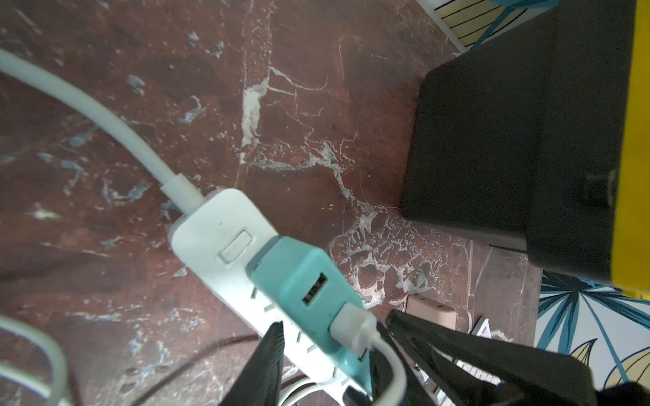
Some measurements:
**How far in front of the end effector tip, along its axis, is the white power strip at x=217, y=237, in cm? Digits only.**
2.9

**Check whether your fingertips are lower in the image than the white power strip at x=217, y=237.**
yes

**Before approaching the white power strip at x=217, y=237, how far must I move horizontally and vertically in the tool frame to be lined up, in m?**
0.052 to the left; 0.024 up

